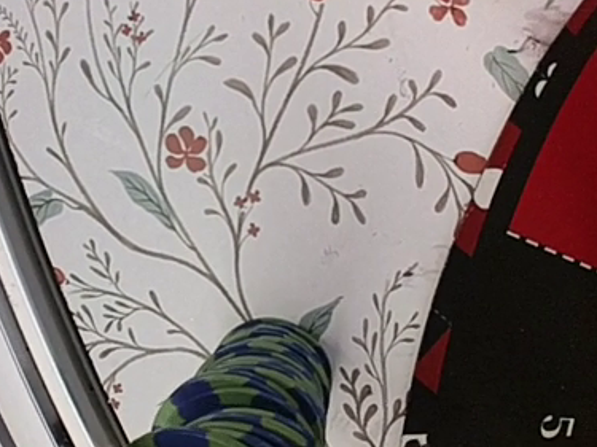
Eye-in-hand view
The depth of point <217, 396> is 118 mm.
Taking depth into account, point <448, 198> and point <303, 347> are 67 mm apart.
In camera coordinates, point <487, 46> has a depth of 171 mm.
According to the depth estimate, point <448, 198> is 176 mm from the camera.
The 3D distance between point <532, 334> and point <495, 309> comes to 17 mm.
